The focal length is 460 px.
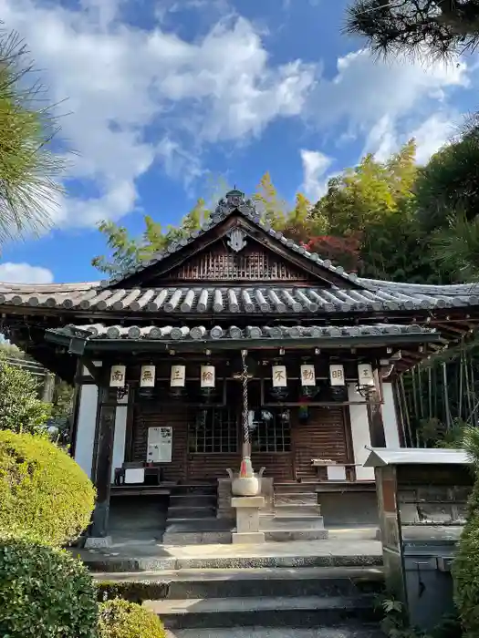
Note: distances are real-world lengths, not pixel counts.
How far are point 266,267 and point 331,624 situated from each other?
7538 millimetres

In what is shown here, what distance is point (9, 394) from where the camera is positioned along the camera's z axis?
40.4ft

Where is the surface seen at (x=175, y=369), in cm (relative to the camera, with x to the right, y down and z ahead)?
(-103, 82, 740)

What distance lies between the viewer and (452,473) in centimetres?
481

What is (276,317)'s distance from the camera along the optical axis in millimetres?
8672

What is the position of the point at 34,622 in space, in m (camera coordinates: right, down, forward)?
(-1.36, 2.01, 3.05)

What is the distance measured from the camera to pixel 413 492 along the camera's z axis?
482 cm

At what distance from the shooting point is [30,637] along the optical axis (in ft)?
9.84

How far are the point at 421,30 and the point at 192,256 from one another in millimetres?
7097

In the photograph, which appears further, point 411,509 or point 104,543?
point 104,543

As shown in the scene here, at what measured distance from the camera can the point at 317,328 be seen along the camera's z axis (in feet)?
23.5

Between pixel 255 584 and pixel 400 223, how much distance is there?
15776mm

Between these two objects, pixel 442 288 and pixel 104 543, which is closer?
pixel 104 543

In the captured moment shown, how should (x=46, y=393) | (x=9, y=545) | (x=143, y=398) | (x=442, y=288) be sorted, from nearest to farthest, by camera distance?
(x=9, y=545)
(x=143, y=398)
(x=442, y=288)
(x=46, y=393)

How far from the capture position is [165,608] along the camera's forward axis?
469 cm

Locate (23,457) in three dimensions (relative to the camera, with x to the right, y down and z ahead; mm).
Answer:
(-2106, 1355, 4469)

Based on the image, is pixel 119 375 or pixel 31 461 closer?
pixel 31 461

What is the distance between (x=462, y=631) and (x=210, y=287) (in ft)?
25.7

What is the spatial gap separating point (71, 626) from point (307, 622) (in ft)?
8.16

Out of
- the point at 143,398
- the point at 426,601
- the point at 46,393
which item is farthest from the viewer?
the point at 46,393

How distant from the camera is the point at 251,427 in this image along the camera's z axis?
845 centimetres

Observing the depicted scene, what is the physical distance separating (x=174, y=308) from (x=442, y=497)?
526 centimetres

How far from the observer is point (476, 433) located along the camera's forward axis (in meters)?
3.61
